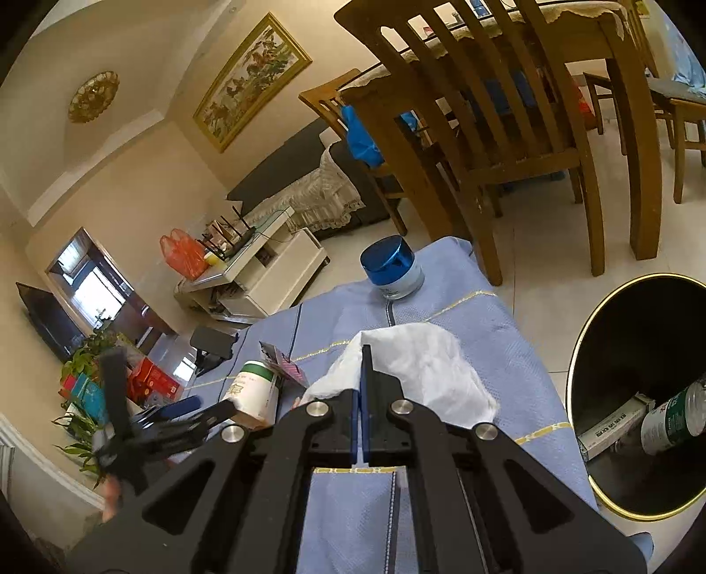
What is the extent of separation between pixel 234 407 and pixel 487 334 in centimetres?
25.4

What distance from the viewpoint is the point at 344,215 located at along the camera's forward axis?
1.75 metres

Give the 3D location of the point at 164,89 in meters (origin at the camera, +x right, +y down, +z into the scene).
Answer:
(-2.339, -2.399, 2.026)

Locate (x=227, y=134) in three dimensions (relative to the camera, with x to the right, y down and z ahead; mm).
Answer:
(-1596, -1876, 2732)

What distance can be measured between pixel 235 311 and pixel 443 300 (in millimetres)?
1614

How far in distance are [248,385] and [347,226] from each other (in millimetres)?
1666

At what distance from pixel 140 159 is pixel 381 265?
13.213 feet

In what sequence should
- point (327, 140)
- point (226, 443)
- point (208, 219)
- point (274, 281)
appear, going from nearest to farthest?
point (226, 443) < point (274, 281) < point (327, 140) < point (208, 219)

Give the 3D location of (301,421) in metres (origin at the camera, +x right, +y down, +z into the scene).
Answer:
(-0.017, 0.041, 0.074)

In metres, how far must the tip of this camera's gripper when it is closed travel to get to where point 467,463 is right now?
0.07

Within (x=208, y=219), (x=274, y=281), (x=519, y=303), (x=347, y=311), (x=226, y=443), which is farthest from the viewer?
(x=208, y=219)

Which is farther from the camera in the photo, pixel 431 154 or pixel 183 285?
pixel 183 285

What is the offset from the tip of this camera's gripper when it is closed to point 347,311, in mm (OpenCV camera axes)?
(-12, -1, 239)

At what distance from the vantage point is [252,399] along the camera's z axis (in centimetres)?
26.8

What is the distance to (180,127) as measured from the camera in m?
2.88

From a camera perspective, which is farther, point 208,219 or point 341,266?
point 208,219

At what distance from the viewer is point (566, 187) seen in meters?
0.91

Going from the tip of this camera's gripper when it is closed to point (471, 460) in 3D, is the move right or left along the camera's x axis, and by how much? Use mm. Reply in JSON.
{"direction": "right", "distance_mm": 33}

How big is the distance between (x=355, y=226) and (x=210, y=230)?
1156 millimetres

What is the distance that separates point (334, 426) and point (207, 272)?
1846 mm

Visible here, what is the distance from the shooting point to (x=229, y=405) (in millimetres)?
229

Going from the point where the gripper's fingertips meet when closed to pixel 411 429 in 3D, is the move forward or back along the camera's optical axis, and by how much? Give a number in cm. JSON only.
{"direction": "back", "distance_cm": 5.9}

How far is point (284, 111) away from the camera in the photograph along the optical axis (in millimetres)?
2260

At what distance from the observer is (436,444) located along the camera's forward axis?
62mm

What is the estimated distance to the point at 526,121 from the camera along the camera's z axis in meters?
0.43

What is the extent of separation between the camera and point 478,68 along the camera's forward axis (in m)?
0.39

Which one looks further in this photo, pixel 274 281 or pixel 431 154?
pixel 274 281
